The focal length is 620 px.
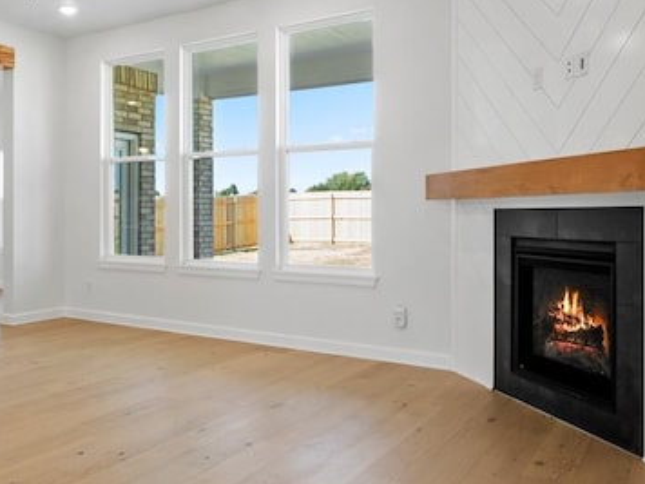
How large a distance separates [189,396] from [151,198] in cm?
280

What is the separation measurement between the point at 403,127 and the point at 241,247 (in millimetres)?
1772

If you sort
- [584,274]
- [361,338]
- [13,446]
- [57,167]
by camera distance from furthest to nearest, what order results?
1. [57,167]
2. [361,338]
3. [584,274]
4. [13,446]

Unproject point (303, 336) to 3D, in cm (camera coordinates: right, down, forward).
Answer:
(-17, 76, 514)

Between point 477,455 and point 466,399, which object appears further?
point 466,399

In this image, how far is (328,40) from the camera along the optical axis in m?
5.09

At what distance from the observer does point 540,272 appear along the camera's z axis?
3.84 metres

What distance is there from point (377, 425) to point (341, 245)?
76.2 inches

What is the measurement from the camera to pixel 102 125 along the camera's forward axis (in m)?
6.09

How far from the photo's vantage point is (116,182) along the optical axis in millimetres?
6178

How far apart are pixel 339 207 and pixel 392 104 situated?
2.98ft

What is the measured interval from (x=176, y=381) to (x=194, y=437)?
1.04m

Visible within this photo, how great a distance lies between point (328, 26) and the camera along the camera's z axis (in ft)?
16.4

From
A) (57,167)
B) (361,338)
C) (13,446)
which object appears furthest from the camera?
(57,167)

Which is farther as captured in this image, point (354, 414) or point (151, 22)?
point (151, 22)

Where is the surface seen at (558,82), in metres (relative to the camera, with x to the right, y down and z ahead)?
(1.23, -0.85, 3.50)

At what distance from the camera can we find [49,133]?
6.14m

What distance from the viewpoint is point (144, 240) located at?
6.07 metres

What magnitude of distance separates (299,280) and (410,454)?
232 centimetres

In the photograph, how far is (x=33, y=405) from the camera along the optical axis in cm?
342

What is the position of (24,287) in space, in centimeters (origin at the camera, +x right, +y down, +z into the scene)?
(-298, 46, 592)

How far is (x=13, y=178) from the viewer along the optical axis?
578 centimetres

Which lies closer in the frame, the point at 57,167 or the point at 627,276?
the point at 627,276
